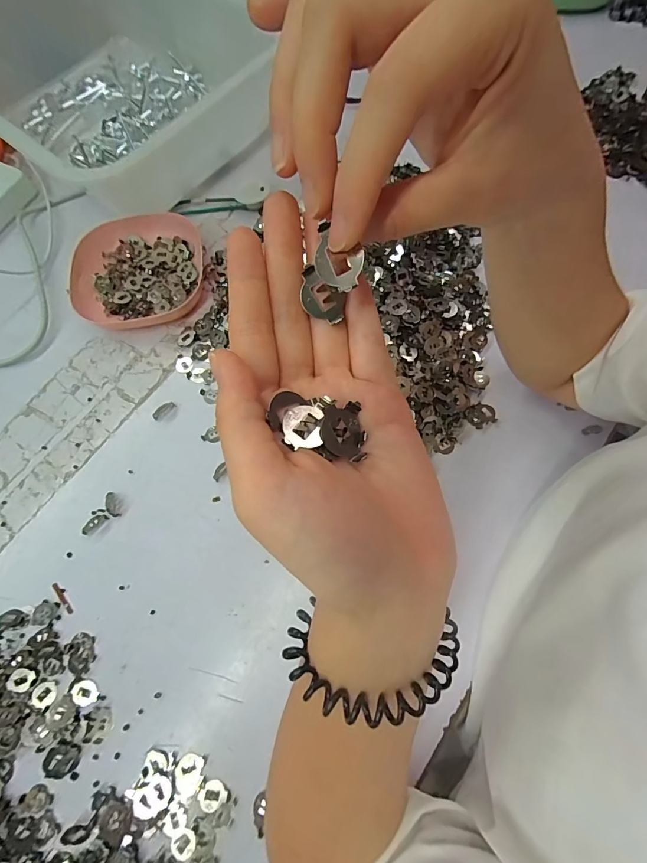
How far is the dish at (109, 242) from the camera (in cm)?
41.3
